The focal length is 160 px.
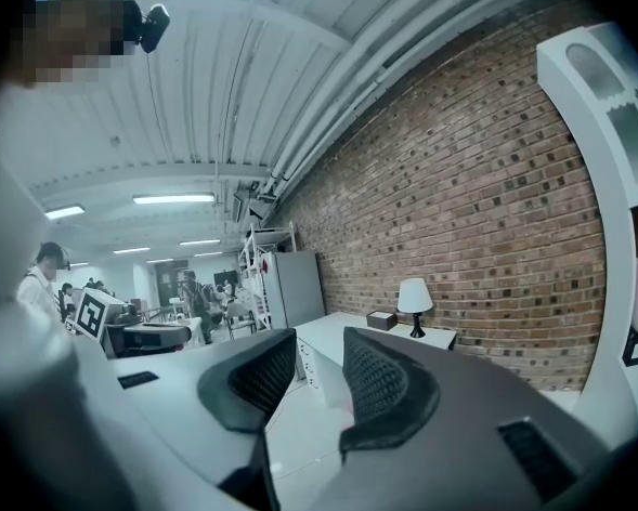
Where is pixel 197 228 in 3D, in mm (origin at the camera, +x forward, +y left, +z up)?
(3724, 3193, 664)

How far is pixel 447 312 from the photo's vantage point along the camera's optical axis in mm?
831

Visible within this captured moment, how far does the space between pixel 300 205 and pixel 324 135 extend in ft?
3.492

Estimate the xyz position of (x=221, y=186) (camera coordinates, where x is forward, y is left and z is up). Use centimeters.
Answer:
(249.9, 171.8, 118.8)

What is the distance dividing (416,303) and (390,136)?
1.168m

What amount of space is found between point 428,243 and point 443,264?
16.3 centimetres

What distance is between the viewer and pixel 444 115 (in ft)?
2.076

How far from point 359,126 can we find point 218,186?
2289mm

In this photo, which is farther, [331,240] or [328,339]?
[331,240]

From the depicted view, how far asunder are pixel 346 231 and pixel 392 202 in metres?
0.554

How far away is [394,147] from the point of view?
0.978 meters

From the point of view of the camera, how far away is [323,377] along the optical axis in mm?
1168

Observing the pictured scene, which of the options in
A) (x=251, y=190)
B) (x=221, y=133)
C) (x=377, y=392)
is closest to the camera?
(x=377, y=392)

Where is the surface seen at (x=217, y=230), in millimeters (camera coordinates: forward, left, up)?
(4072, 2803, 675)

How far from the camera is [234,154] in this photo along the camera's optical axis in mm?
1825

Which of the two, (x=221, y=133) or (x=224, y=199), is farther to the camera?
(x=224, y=199)

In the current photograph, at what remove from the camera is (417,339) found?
848 mm

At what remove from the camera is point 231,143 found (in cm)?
162.7

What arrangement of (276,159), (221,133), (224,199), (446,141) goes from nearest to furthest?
(446,141), (221,133), (276,159), (224,199)

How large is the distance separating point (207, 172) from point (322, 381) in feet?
8.692

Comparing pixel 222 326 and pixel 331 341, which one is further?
pixel 222 326

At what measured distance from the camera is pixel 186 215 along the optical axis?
3114 mm

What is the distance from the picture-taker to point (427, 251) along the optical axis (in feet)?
3.024
